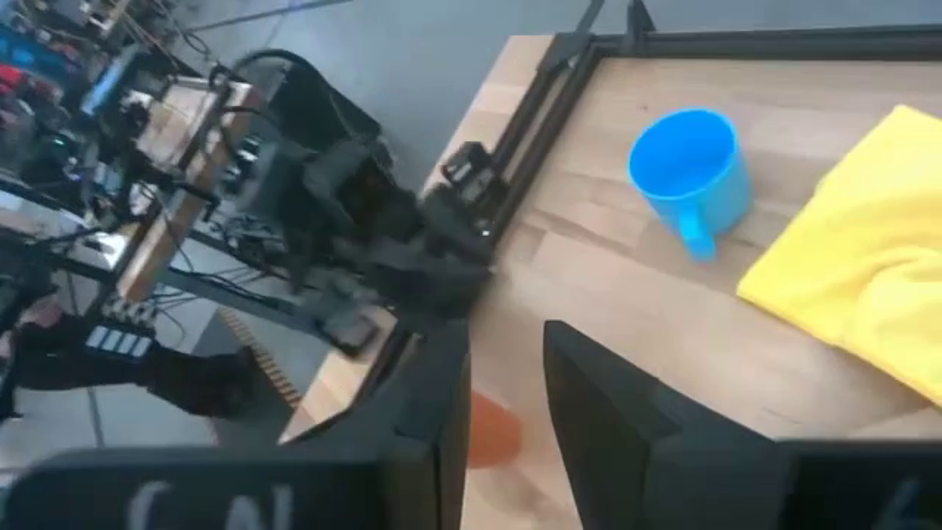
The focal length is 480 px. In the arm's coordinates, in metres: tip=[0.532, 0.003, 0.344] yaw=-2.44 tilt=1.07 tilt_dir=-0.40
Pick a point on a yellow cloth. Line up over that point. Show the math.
Yellow cloth: pixel (845, 277)
Spot straight below the gripper: (799, 485)
Offset right in the picture: about 0.075 m
Offset up in the picture: about 0.135 m
Picture right, in the arm's axes = (cos(yaw), sin(yaw)) = (cos(-2.44), sin(-2.44)) = (-0.764, -0.645)
Picture up, in the arm's axes = (-sin(yaw), cos(yaw)) = (0.645, -0.764)
Move = offset right * picture right + offset up * picture up = 0.075 * (-0.764, -0.645) + 0.135 * (0.645, -0.764) = (0.030, -0.152) m
Target = tip + move = (0.532, 0.003) + (0.030, -0.152) = (0.562, -0.149) m
Distance to move = sqrt(0.030^2 + (-0.152)^2) = 0.155 m
Lined up before moving (within 0.02 m)? 0.155 >= 0.02, so no
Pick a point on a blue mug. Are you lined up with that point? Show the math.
Blue mug: pixel (685, 161)
Spot straight below the gripper: (799, 485)
Offset right in the picture: about -0.002 m
Offset up in the picture: about 0.275 m
Picture right, in the arm's axes = (cos(yaw), sin(yaw)) = (cos(-2.44), sin(-2.44)) = (-0.764, -0.645)
Picture up, in the arm's axes = (-sin(yaw), cos(yaw)) = (0.645, -0.764)
Move = offset right * picture right + offset up * picture up = -0.002 * (-0.764, -0.645) + 0.275 * (0.645, -0.764) = (0.179, -0.209) m
Target = tip + move = (0.532, 0.003) + (0.179, -0.209) = (0.711, -0.206) m
Distance to move = sqrt(0.179^2 + (-0.209)^2) = 0.275 m
Lined up (within 0.02 m)? 0.275 >= 0.02, so no
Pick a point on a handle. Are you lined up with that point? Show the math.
Handle: pixel (698, 237)
Spot straight below the gripper: (799, 485)
Offset right in the picture: about -0.005 m
Offset up in the picture: about 0.176 m
Picture right, in the arm's axes = (cos(yaw), sin(yaw)) = (cos(-2.44), sin(-2.44)) = (-0.764, -0.645)
Picture up, in the arm's axes = (-sin(yaw), cos(yaw)) = (0.645, -0.764)
Move = offset right * picture right + offset up * picture up = -0.005 * (-0.764, -0.645) + 0.176 * (0.645, -0.764) = (0.117, -0.131) m
Target = tip + move = (0.532, 0.003) + (0.117, -0.131) = (0.649, -0.128) m
Distance to move = sqrt(0.117^2 + (-0.131)^2) = 0.176 m
Lined up (within 0.02 m)? 0.176 >= 0.02, so no
